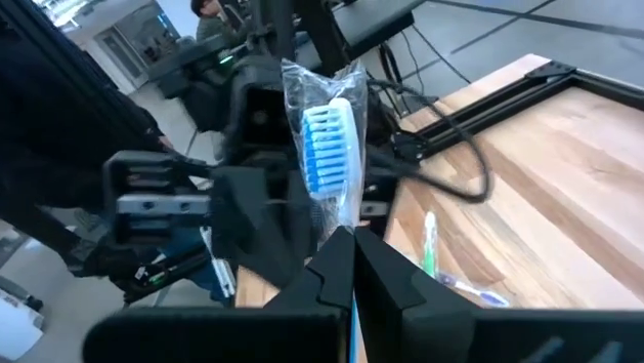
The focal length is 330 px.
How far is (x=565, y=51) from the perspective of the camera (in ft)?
7.289

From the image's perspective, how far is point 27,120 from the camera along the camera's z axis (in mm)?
517

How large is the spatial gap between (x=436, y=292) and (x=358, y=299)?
0.031 metres

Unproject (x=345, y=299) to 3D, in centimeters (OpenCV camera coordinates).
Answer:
(0.4, 2.2, 6.2)

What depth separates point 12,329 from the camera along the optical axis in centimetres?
221.9

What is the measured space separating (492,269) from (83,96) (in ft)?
2.034

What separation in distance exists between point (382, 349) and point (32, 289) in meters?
3.667

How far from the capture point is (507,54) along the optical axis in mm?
2486

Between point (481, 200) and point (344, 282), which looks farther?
point (481, 200)

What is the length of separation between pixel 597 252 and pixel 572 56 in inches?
93.39

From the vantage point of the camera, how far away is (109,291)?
238.1 centimetres

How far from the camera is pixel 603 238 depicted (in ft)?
1.288

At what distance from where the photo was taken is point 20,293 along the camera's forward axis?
2496 millimetres

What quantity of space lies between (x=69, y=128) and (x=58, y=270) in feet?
10.826

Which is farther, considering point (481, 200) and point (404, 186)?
point (404, 186)

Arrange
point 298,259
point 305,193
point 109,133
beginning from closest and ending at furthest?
point 298,259
point 305,193
point 109,133

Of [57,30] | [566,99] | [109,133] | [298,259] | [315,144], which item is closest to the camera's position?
[315,144]

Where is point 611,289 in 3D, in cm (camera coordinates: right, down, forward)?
(30.7, 11.5, 35.1)

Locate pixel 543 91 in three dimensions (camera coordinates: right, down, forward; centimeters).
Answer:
(41.2, -16.7, 61.7)

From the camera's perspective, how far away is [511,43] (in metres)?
2.614

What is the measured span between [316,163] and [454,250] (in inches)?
16.87

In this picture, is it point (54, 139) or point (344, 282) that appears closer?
point (344, 282)

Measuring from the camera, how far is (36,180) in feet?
1.823
